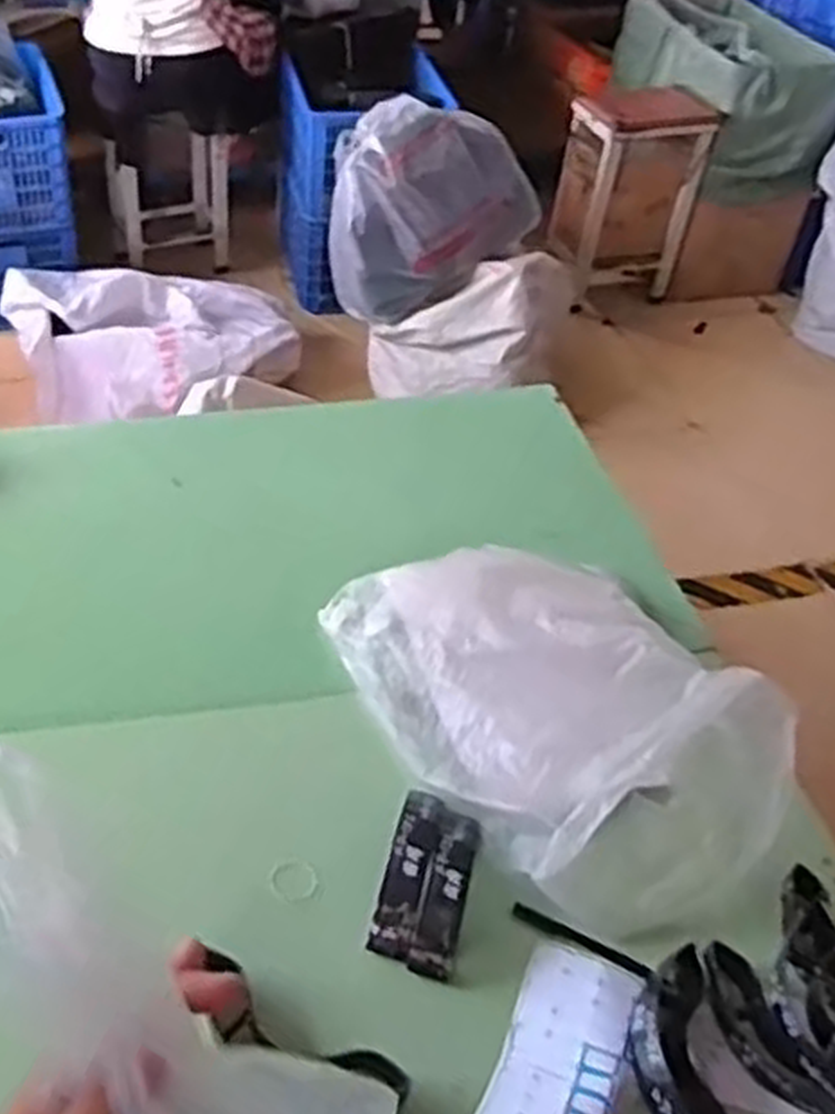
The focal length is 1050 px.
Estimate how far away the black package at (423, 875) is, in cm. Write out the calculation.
Opposite edges: (447, 803), (405, 968)
Physical size: about 15.5 cm
Size in pixels = sqrt((447 - 405)^2 + (968 - 803)^2) = 170 px
Distance from the camera = focal length * physical size / size in pixels = 1050 * 15.5 / 170 = 95.7 cm
